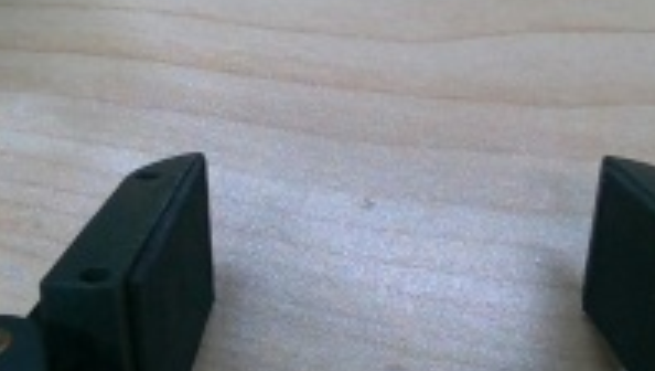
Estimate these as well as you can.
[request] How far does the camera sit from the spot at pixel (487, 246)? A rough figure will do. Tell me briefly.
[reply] Depth: 11 cm.
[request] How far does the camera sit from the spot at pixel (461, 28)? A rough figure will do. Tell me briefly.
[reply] Depth: 13 cm.
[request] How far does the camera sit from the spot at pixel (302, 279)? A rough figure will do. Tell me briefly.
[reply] Depth: 11 cm.
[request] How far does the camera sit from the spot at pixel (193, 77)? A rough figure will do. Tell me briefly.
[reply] Depth: 13 cm.
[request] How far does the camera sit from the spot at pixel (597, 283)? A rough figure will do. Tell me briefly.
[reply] Depth: 10 cm.
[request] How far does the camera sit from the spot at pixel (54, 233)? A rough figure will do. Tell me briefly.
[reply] Depth: 12 cm.
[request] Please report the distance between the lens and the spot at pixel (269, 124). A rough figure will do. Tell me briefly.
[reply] Around 12 cm.
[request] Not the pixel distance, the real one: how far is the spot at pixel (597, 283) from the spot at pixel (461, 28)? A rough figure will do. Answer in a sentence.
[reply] The distance is about 6 cm.
